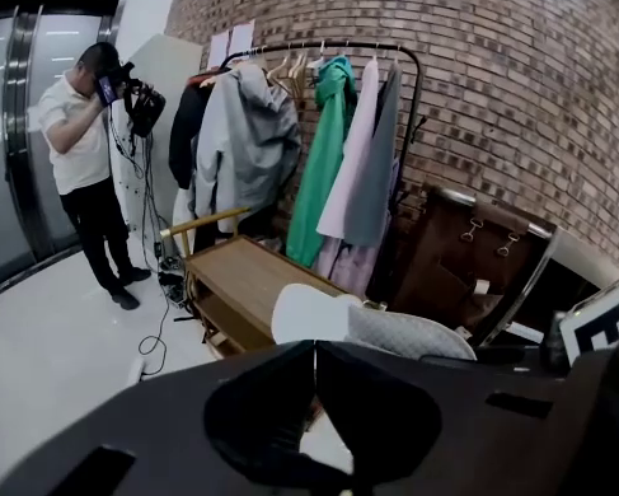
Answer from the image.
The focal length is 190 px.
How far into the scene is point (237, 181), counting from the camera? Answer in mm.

836 mm

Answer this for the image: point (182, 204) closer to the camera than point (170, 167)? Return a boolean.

False

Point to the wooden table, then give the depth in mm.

(242, 291), 568 mm

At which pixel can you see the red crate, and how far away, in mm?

Red crate not visible

